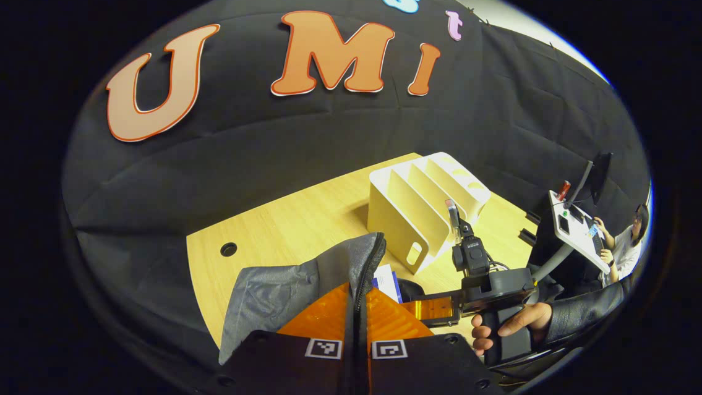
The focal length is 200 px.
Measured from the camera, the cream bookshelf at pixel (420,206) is 48 cm away.
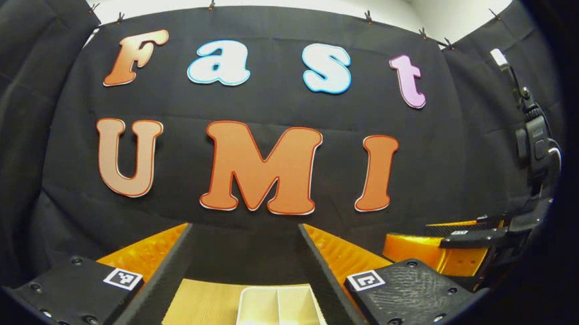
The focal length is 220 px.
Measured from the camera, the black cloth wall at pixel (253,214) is 68 cm away.
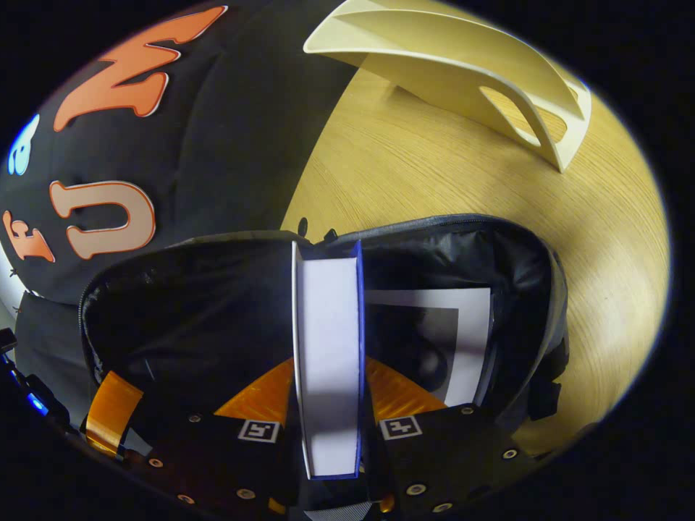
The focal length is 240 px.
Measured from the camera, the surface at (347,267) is 12 cm away.
